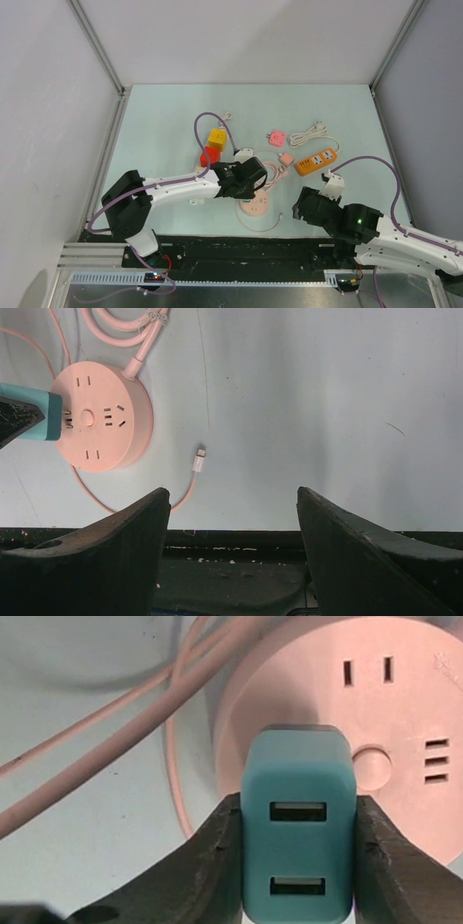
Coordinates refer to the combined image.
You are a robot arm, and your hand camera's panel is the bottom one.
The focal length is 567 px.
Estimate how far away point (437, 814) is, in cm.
18.9
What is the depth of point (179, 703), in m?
0.19
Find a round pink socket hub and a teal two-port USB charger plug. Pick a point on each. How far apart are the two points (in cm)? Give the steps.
Round pink socket hub: at (405, 716), depth: about 17.5 cm
Teal two-port USB charger plug: at (297, 826), depth: about 12.1 cm
Gap across the image: about 4.2 cm
Depth gap = 17.5 - 12.1 = 5.4 cm
Distance = sqrt(gap across the image^2 + depth gap^2) = sqrt(4.2^2 + 5.4^2) = 6.8 cm
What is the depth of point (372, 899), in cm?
8.3
